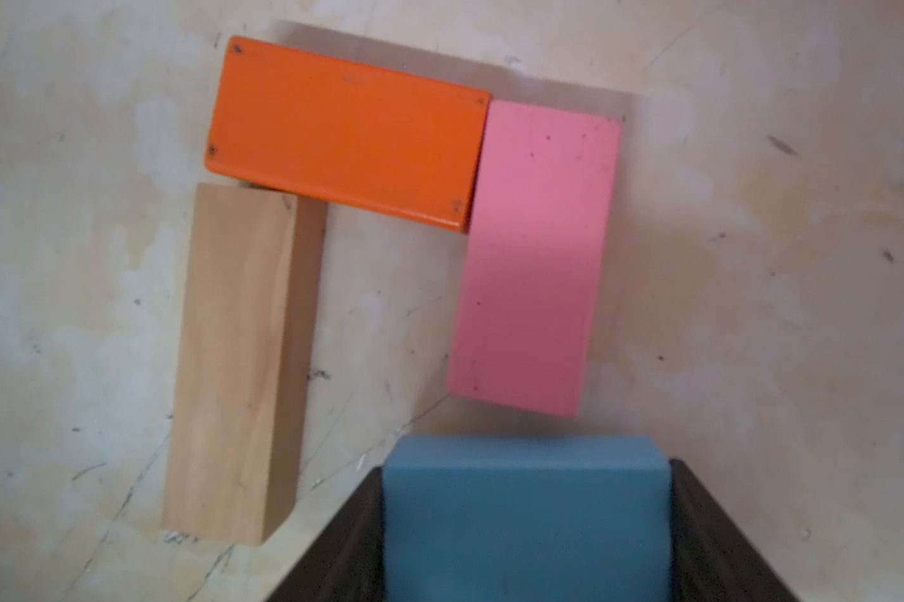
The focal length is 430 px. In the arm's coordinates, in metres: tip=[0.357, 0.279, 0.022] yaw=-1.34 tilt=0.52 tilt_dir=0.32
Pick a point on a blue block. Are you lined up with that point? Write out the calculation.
Blue block: pixel (527, 522)
Going straight down, the gripper lands at: (518, 496)
Error right in the image ~ 0.003 m
Error up in the image ~ 0.002 m
Image right, in the arm's axes = (cos(yaw), sin(yaw)) = (cos(-1.34), sin(-1.34)) = (0.229, -0.973)
Image up, in the arm's axes = (-sin(yaw), cos(yaw)) = (0.973, 0.229)
Move = error right * image right + error up * image up = 0.003 * (0.229, -0.973) + 0.002 * (0.973, 0.229) = (0.003, -0.002) m
New position = tip + move = (0.357, 0.279) + (0.003, -0.002) = (0.360, 0.277) m
Distance to move = sqrt(0.003**2 + (-0.002)**2) = 0.004 m
Lined up (within 0.02 m)? 0.004 < 0.02, so yes
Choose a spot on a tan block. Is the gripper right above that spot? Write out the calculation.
Tan block: pixel (239, 360)
Going straight down, the gripper lands at: (518, 496)
Error right in the image ~ -0.064 m
Error up in the image ~ 0.027 m
Image right, in the arm's axes = (cos(yaw), sin(yaw)) = (cos(-1.34), sin(-1.34)) = (0.229, -0.973)
Image up, in the arm's axes = (-sin(yaw), cos(yaw)) = (0.973, 0.229)
Move = error right * image right + error up * image up = -0.064 * (0.229, -0.973) + 0.027 * (0.973, 0.229) = (0.012, 0.068) m
New position = tip + move = (0.357, 0.279) + (0.012, 0.068) = (0.369, 0.347) m
Distance to move = sqrt(0.012**2 + 0.068**2) = 0.069 m
Lined up (within 0.02 m)? 0.069 >= 0.02, so no
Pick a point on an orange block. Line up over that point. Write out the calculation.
Orange block: pixel (345, 132)
Going straight down, the gripper lands at: (518, 496)
Error right in the image ~ -0.039 m
Error up in the image ~ 0.075 m
Image right, in the arm's axes = (cos(yaw), sin(yaw)) = (cos(-1.34), sin(-1.34)) = (0.229, -0.973)
Image up, in the arm's axes = (-sin(yaw), cos(yaw)) = (0.973, 0.229)
Move = error right * image right + error up * image up = -0.039 * (0.229, -0.973) + 0.075 * (0.973, 0.229) = (0.064, 0.055) m
New position = tip + move = (0.357, 0.279) + (0.064, 0.055) = (0.421, 0.334) m
Distance to move = sqrt(0.064**2 + 0.055**2) = 0.084 m
Lined up already (within 0.02 m)? 0.084 >= 0.02, so no
